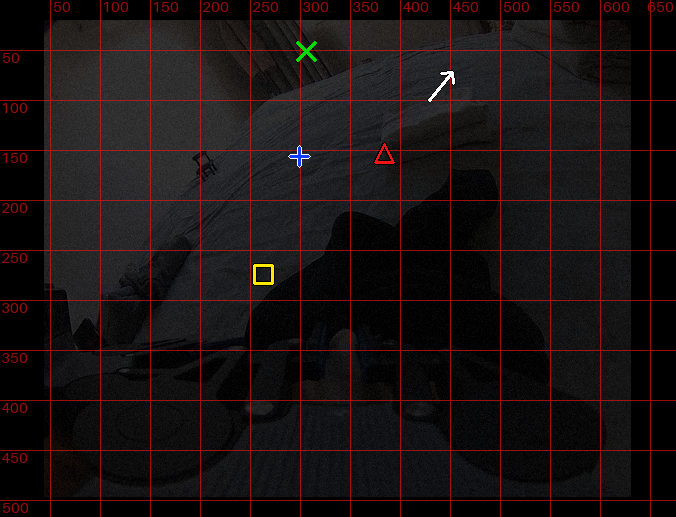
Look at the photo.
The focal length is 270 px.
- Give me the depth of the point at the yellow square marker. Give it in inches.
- Roughly 14.6 inches from the viewpoint.
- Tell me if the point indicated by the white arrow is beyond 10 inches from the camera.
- Yes
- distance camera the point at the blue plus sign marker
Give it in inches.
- I'd estimate 23.5 inches.
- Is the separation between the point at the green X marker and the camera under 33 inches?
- No
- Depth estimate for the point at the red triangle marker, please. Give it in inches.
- I'd estimate 15.4 inches.
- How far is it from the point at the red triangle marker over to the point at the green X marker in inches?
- That's roughly 88.8 inches.
